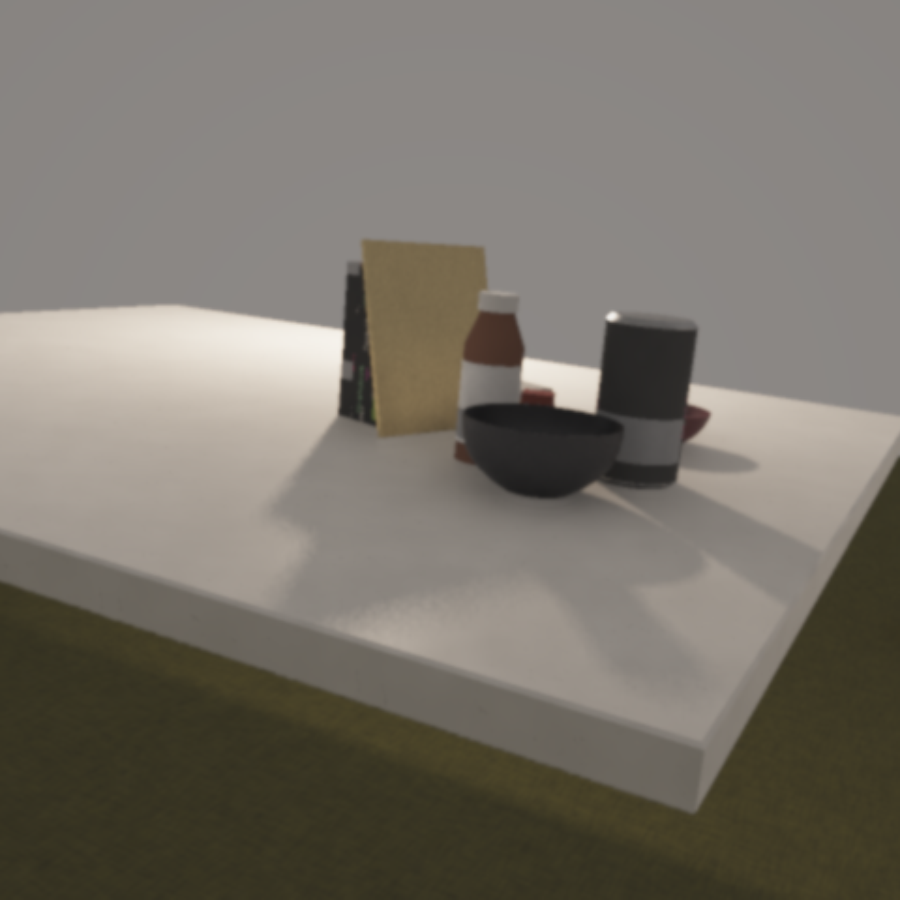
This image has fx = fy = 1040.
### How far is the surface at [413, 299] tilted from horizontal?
76 deg

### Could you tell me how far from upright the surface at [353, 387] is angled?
0 deg

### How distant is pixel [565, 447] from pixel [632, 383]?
10.1 cm

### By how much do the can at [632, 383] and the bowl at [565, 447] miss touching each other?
0.6 cm

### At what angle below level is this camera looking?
13 deg

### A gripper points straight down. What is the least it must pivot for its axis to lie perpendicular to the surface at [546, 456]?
79 deg

